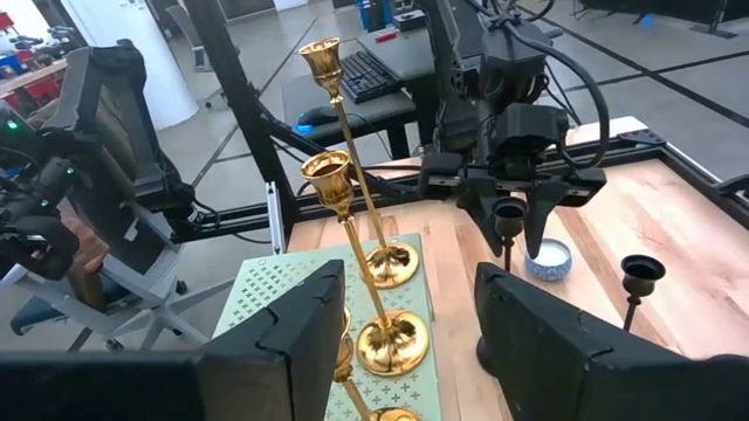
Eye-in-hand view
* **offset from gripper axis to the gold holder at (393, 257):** Right 0.3in, down 5.3in.
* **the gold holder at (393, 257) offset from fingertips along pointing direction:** 10.8in.
